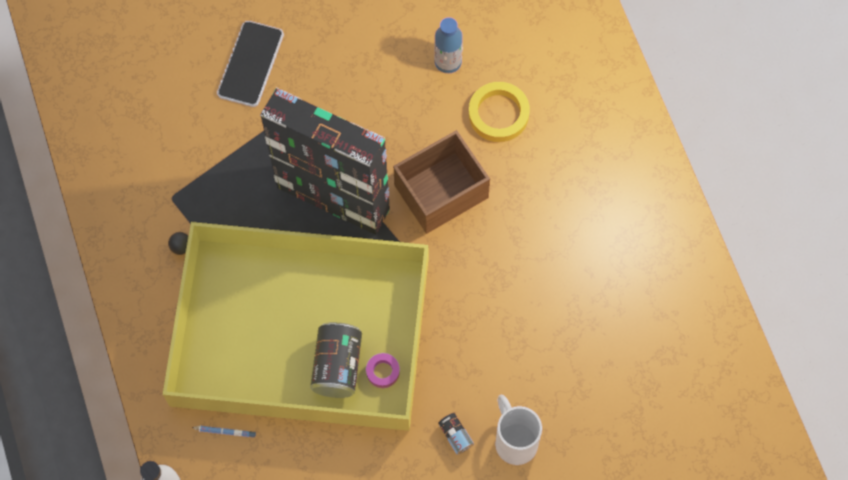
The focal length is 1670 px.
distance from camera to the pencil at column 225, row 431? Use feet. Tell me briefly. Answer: About 9.0 feet from the camera.
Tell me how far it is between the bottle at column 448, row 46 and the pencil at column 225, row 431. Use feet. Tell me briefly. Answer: Approximately 2.5 feet.
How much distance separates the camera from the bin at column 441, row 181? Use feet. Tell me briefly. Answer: Roughly 9.5 feet.
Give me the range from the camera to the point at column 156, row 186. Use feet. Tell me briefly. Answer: Close to 9.5 feet.
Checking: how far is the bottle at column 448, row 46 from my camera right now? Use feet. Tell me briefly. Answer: 9.5 feet.
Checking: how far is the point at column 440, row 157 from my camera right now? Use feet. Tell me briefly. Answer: About 9.5 feet.
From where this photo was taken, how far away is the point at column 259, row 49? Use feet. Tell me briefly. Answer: Roughly 9.8 feet.
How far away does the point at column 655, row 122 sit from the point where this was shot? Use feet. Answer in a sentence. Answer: That's 9.7 feet.
